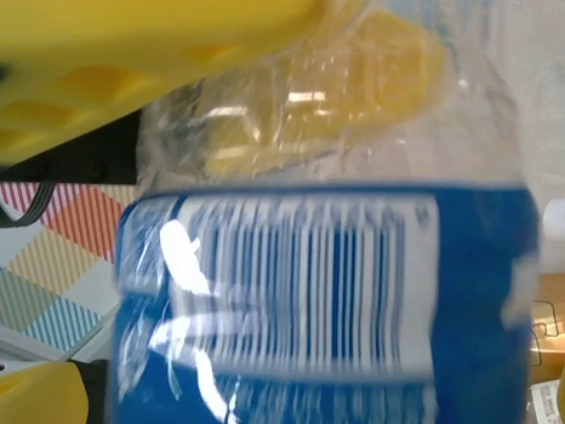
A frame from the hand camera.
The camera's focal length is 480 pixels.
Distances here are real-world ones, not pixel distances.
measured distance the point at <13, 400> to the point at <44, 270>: 26.1 in
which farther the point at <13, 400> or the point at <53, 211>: the point at <53, 211>
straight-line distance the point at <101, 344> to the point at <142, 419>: 28.1 in
